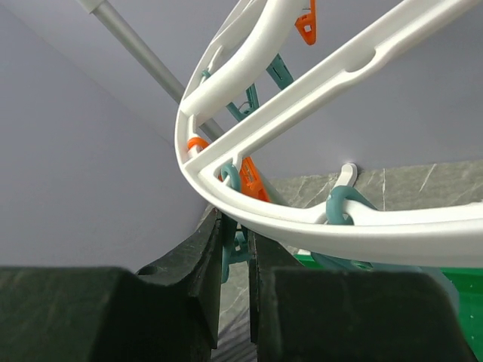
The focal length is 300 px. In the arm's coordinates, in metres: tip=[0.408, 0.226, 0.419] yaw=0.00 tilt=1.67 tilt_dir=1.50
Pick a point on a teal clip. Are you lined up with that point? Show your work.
Teal clip: pixel (232, 254)
Where the gripper would land if it went straight down: (236, 216)
Gap right in the picture ≈ -0.002 m
Gap up in the picture ≈ -0.021 m
Picture right, in the arm's axes = (cos(yaw), sin(yaw)) = (cos(0.00), sin(0.00)) = (1.000, 0.000)
Picture up, in the arm's axes = (-sin(yaw), cos(yaw)) = (0.000, 1.000)
Move = gap right · picture right + gap up · picture up = -0.002 · (1.000, 0.000) + (-0.021) · (0.000, 1.000) = (-0.002, -0.021) m
Goal = tip + move = (0.408, 0.226) + (-0.002, -0.021) = (0.406, 0.205) m
Distance to move = √((-0.002)² + (-0.021)²) = 0.021 m
Lined up (within 0.02 m)? 0.021 ≥ 0.02, so no
